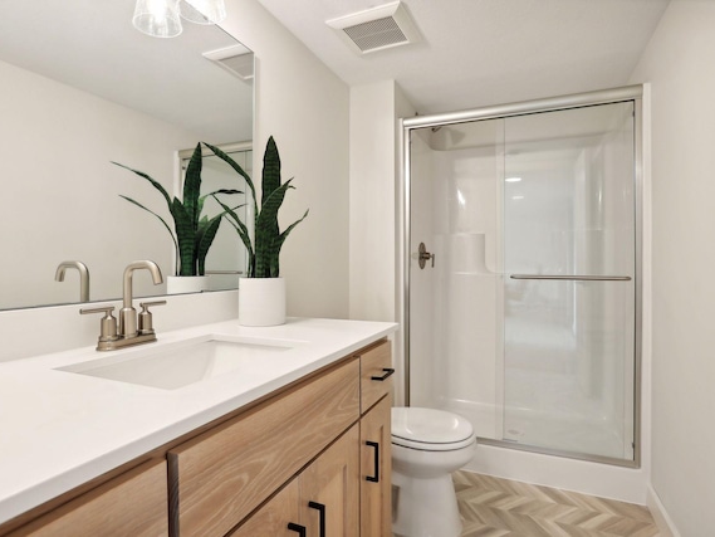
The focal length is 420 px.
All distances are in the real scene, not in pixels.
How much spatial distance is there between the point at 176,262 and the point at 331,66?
4.65ft

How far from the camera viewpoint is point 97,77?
107 cm

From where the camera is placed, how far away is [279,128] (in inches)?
69.9

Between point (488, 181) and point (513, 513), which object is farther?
point (488, 181)

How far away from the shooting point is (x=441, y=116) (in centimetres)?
233

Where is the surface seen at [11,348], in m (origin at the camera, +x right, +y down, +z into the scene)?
(-0.73, 0.17, 0.87)

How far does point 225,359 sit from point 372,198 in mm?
1449

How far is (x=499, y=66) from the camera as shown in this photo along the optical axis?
219 cm

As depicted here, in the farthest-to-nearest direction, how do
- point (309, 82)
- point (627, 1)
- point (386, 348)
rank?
1. point (309, 82)
2. point (627, 1)
3. point (386, 348)

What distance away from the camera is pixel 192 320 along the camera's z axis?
1327mm

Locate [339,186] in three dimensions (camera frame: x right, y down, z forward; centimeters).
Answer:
(-10, -45, 231)

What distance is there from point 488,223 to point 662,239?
105cm

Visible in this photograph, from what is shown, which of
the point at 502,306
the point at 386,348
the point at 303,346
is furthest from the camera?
the point at 502,306

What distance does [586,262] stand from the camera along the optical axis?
2398 millimetres

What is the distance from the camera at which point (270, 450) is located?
73cm

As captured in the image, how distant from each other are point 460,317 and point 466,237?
1.85 ft

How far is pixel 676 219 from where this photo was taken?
63.9 inches

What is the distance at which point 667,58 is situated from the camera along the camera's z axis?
1691 mm

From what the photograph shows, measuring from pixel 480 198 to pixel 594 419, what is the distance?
1.44 m

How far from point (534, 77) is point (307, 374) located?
221 cm

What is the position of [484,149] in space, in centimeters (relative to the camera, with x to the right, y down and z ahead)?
(83, -79, 281)

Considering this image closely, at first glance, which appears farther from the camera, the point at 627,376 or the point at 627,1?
the point at 627,376

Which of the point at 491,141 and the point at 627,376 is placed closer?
the point at 627,376
